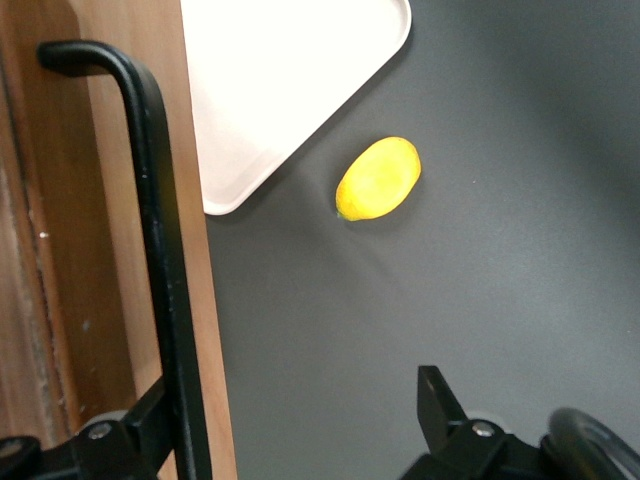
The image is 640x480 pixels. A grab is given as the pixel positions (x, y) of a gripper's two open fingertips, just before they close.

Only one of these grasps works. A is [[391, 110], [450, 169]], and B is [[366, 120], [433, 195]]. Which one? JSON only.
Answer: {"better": "B", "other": "slips"}

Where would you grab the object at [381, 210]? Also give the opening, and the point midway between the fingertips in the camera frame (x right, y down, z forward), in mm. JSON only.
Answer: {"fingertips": [[349, 152], [405, 211]], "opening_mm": 74, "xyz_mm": [48, -53, 350]}

